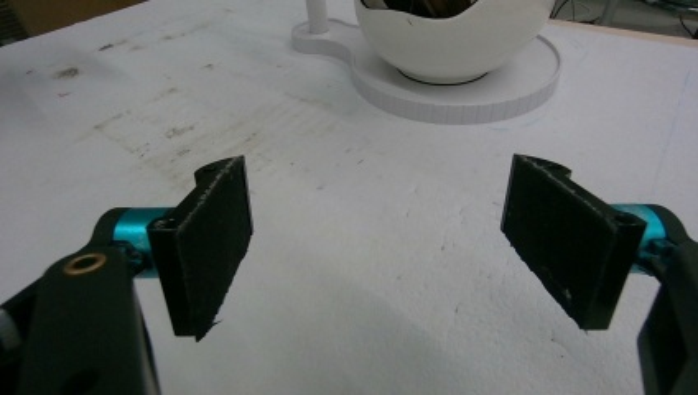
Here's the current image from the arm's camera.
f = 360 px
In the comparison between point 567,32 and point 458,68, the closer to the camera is point 458,68.
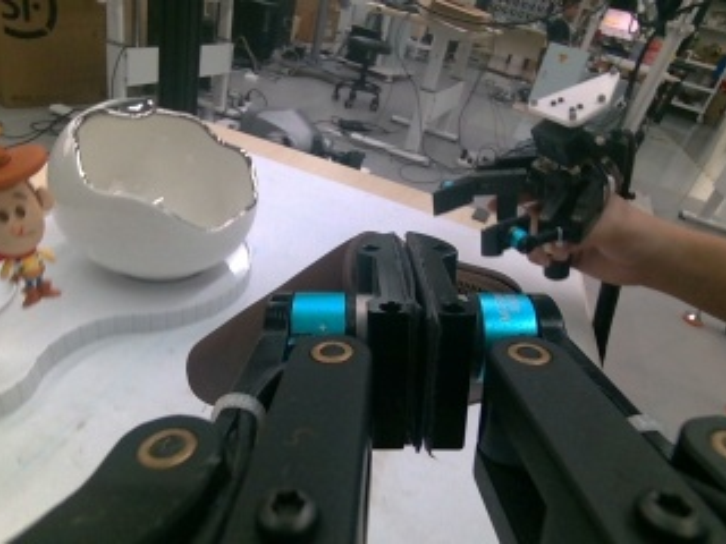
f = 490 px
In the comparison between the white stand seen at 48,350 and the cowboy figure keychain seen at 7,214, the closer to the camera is the cowboy figure keychain.
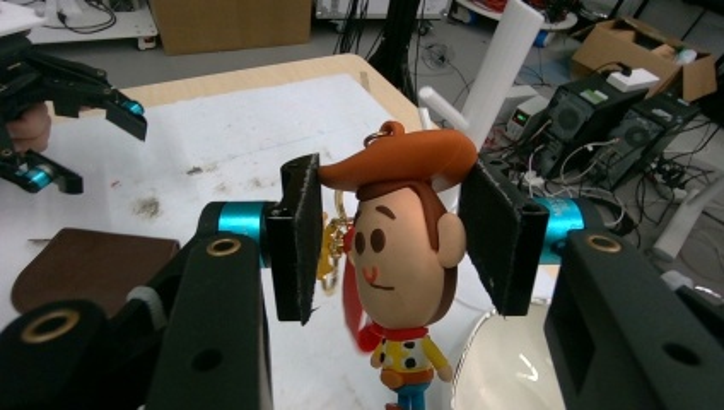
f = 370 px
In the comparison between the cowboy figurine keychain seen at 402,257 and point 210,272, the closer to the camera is point 210,272.
